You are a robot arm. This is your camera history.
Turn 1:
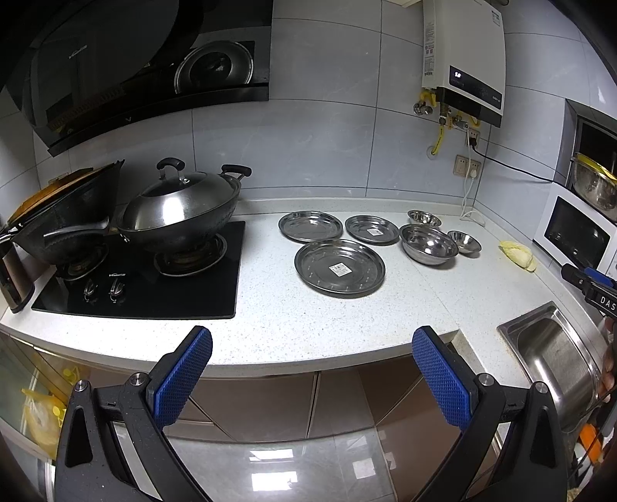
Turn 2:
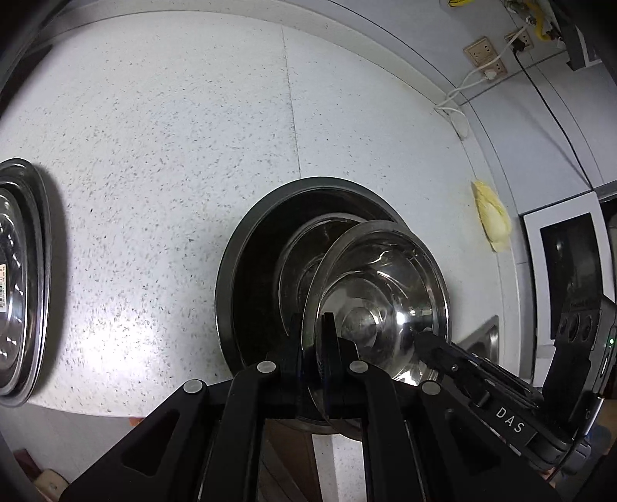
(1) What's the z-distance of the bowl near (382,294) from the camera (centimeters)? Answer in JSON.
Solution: {"estimate_cm": 15.8}
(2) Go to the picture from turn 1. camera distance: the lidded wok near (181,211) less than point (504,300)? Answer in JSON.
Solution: {"estimate": true}
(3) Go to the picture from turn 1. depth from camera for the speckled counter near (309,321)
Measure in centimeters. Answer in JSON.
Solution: {"estimate_cm": 41.5}
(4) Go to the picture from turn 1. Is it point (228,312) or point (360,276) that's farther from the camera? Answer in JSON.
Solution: {"estimate": "point (360,276)"}
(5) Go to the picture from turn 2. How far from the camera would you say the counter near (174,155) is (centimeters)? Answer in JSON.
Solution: {"estimate_cm": 15.7}
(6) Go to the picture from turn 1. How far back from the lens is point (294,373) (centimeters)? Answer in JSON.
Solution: {"estimate_cm": 38.0}
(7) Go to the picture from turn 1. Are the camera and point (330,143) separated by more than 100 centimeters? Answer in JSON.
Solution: {"estimate": false}
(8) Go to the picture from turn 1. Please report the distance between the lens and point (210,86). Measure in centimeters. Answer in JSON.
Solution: {"estimate_cm": 46.9}
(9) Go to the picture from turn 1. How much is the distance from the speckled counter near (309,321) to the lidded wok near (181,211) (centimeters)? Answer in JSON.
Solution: {"estimate_cm": 31.0}
